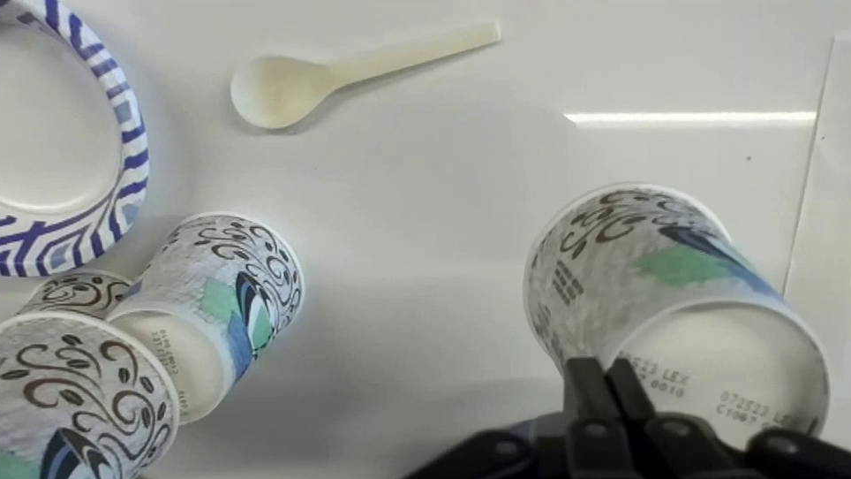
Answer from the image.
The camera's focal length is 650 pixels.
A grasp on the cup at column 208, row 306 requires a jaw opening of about 7.2 cm.
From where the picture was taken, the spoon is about 34.7 cm away.
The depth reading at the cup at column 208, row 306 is 30.2 cm.
